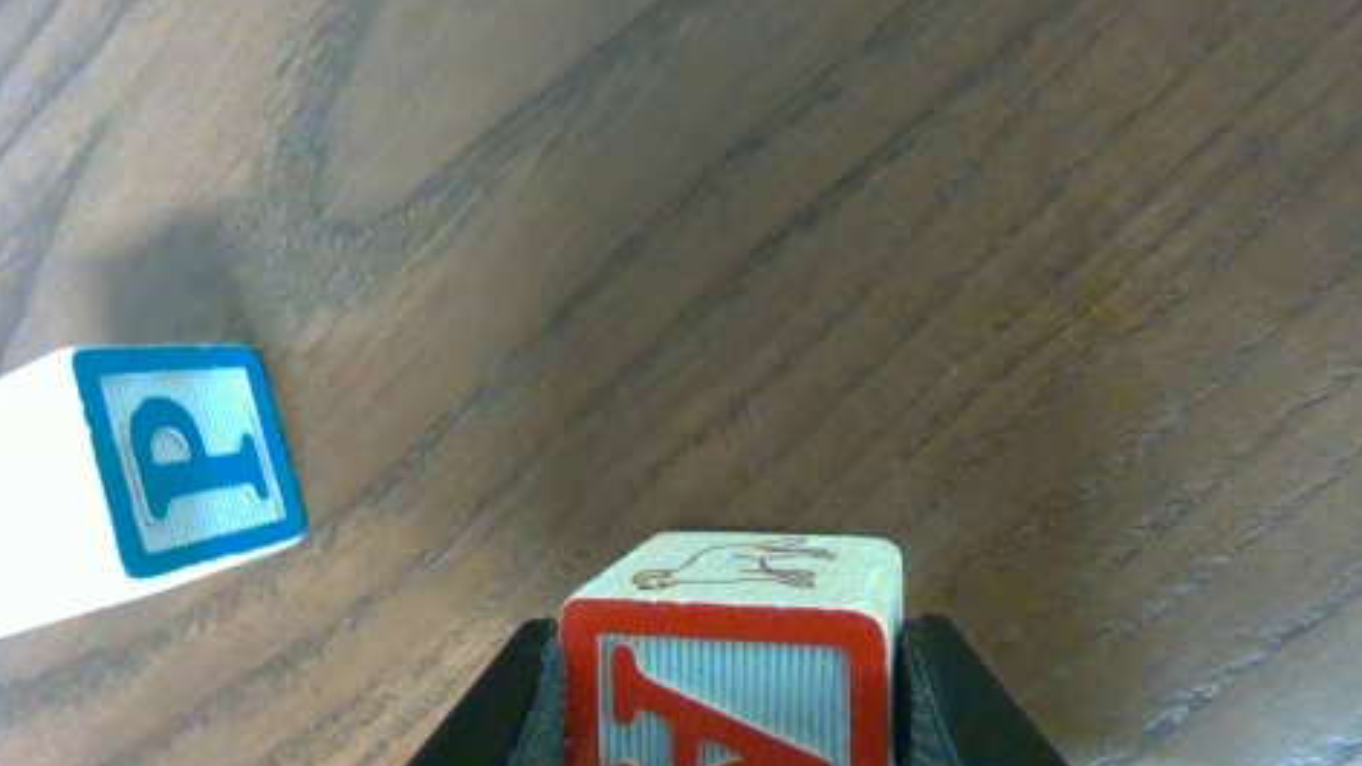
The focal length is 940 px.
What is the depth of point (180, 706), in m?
0.145
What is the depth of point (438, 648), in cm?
12.9
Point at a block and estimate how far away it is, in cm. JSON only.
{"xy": [105, 478], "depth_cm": 11.0}
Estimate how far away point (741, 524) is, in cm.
11.4
